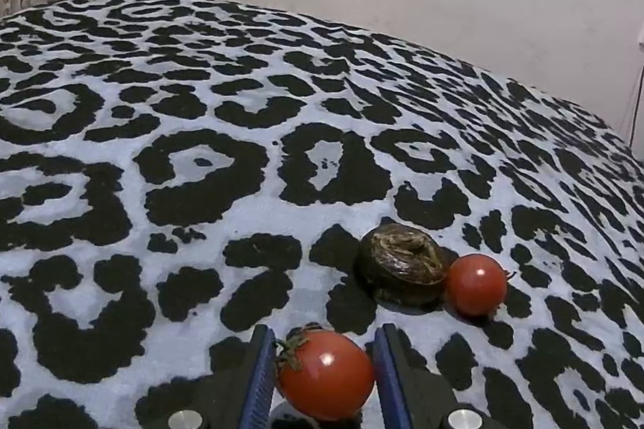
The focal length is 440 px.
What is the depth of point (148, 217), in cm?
19.0
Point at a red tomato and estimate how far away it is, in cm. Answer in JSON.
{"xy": [323, 374], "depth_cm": 10.5}
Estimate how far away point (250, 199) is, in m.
0.217
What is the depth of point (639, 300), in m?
0.241
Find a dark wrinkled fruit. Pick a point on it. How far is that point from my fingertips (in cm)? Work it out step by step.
Where the fingertips would meet: at (323, 340), depth ≈ 13.1 cm
Dark wrinkled fruit: at (399, 260), depth ≈ 18.6 cm
Ahead = object depth - fingertip depth = 18.6 - 13.1 = 5.5 cm
Right of the fingertips ≈ 3.2 cm
Down from the fingertips ≈ -1.9 cm
Distance = sqrt(ahead^2 + right^2 + down^2) = sqrt(5.5^2 + 3.2^2 + (-1.9)^2) = 6.6 cm
